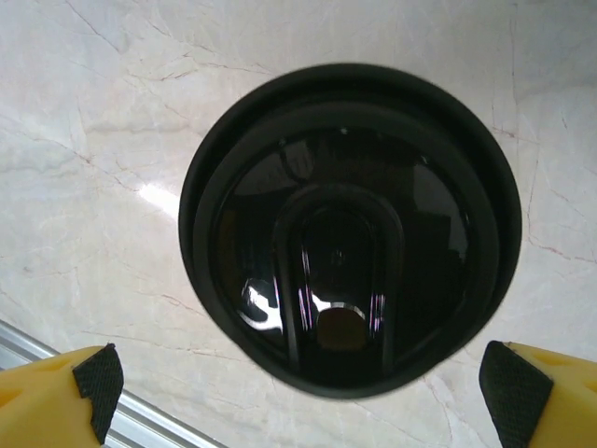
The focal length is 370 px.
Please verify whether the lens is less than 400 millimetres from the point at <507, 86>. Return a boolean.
true

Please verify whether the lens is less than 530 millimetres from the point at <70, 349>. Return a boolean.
true

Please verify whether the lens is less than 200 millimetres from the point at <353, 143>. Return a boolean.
true

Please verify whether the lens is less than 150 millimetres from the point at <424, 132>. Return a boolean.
true

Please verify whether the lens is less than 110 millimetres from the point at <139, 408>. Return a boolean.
false

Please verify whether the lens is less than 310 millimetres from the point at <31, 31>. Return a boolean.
true

